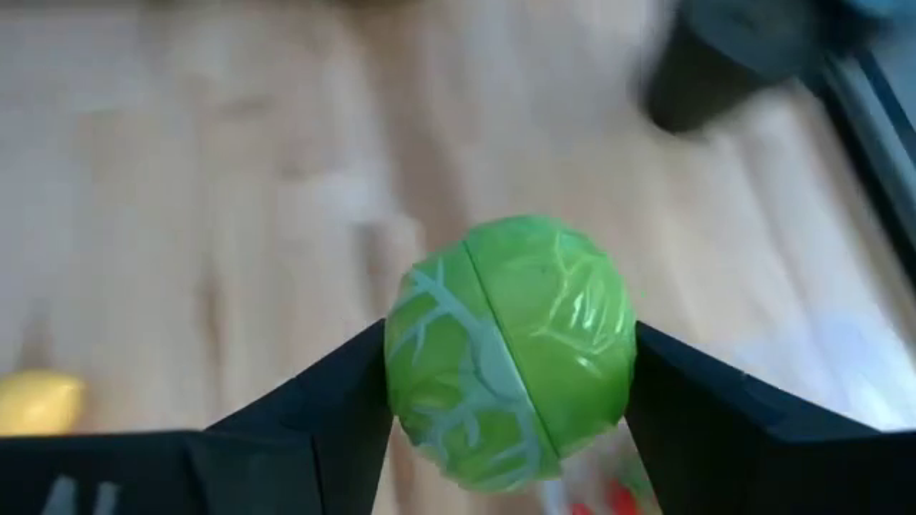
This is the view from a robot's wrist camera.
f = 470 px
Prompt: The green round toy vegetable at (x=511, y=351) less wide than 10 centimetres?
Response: yep

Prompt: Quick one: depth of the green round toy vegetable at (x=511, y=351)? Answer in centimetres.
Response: 7.8 centimetres

